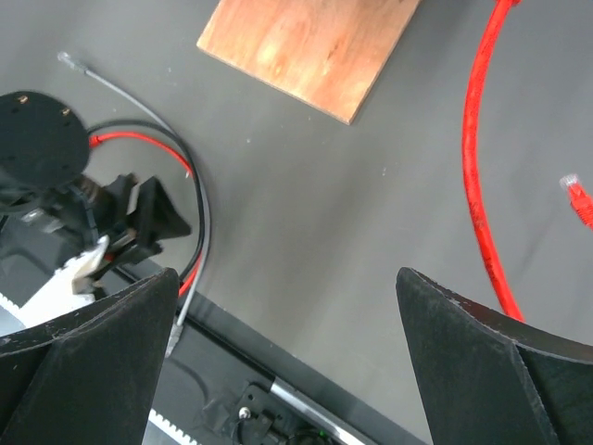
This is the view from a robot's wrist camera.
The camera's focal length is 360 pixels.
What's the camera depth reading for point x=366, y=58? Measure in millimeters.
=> 422
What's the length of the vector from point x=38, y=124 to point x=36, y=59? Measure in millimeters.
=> 410
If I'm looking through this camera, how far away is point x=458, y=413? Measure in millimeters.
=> 95
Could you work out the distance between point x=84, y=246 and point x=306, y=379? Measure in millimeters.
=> 282
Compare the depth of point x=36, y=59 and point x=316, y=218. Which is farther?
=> point x=36, y=59
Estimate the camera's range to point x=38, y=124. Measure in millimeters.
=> 215
